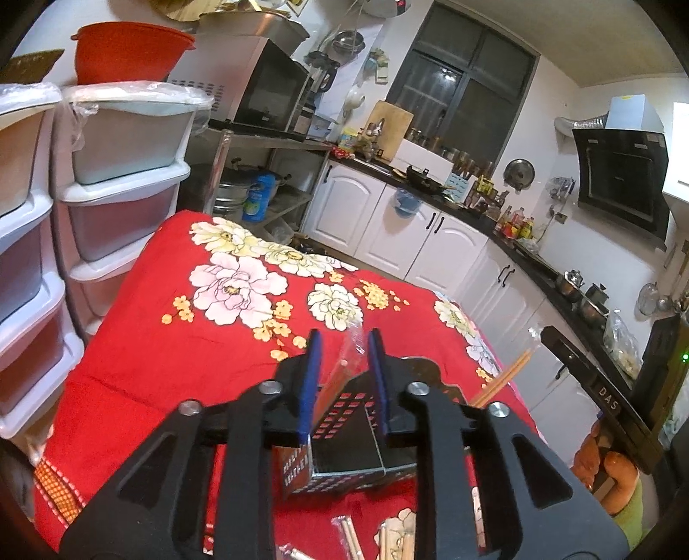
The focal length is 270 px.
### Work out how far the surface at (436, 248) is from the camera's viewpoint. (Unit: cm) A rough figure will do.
Approximately 175 centimeters.

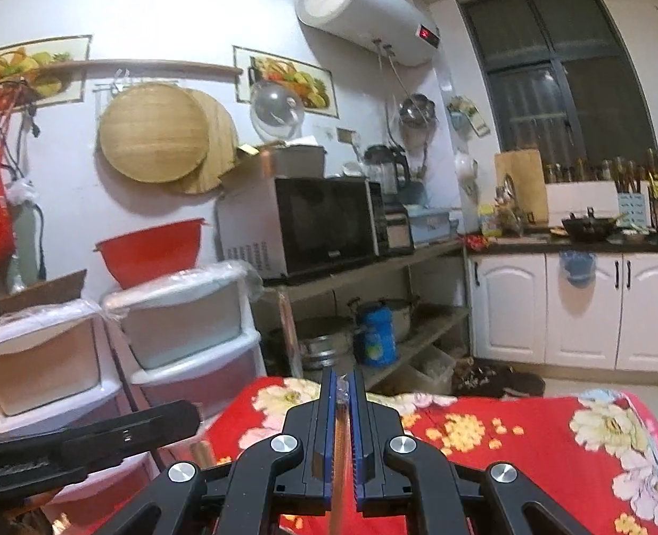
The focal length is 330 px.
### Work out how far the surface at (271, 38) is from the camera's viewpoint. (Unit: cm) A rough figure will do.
Approximately 121 centimeters.

